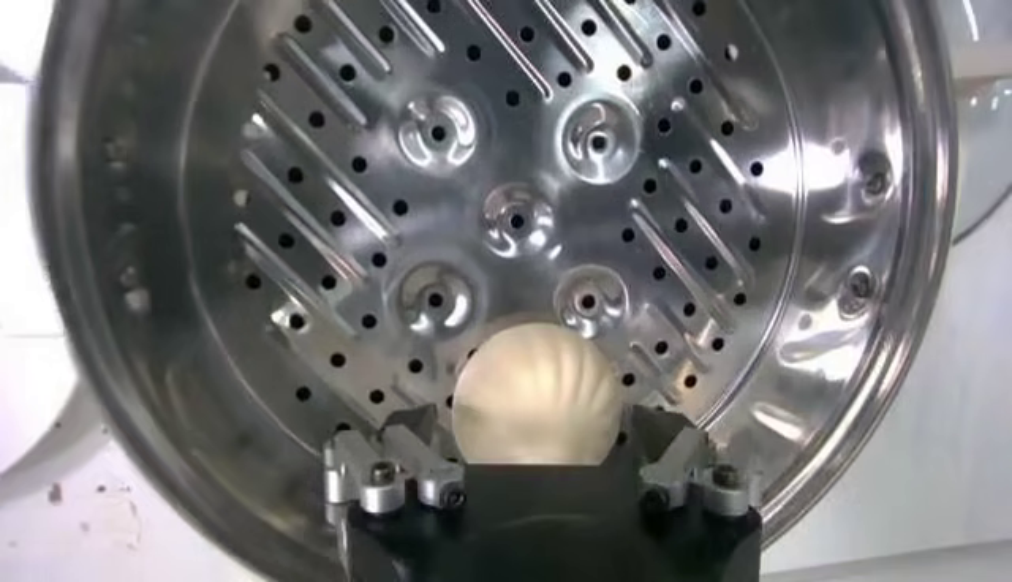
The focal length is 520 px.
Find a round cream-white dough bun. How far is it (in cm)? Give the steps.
Position in the image: (535, 394)
Opposite edges: (454, 393), (620, 393)
Size in the image = 620 - 454 = 166 px
True size ~ 7.8 cm
Depth = focal length * true size / size in the image = 520 * 7.8 / 166 = 24.4 cm
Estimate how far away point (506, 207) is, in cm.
23.0
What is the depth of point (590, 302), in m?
0.25
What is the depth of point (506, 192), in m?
0.23
